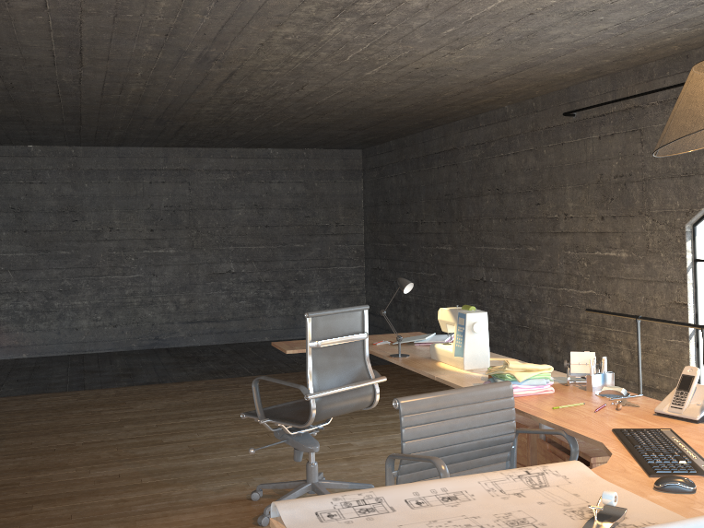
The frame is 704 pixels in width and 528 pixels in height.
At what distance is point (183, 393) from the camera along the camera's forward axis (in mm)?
7221

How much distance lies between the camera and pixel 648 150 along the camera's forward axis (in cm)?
561

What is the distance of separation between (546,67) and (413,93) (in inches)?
52.5

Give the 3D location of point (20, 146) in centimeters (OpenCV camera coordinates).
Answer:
(-407, -145, 1002)

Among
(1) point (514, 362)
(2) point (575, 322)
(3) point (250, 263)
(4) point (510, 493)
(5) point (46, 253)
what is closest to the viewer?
(4) point (510, 493)

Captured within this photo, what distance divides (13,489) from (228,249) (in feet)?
20.9

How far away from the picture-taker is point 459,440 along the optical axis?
2746mm

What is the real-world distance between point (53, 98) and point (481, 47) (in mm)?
3588

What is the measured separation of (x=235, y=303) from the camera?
35.8ft

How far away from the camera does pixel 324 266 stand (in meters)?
11.3

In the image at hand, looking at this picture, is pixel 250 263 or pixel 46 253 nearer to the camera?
pixel 46 253

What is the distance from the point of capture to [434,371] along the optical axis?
3.79 m

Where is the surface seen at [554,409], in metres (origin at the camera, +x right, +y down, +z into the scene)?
(0.73, 0.52, 2.96)

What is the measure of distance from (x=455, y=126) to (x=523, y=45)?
3576 millimetres

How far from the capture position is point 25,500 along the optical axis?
447cm

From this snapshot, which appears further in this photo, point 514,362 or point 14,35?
point 14,35

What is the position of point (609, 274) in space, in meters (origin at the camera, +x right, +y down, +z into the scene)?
(1.95, 0.08, 6.12)

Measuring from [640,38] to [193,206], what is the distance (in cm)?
707

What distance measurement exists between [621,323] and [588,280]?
1.64 feet

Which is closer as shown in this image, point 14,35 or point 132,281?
point 14,35

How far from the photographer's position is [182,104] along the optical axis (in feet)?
23.0

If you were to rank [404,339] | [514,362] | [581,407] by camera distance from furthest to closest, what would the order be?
1. [404,339]
2. [514,362]
3. [581,407]

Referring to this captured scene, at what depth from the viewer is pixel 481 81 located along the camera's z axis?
20.2 feet
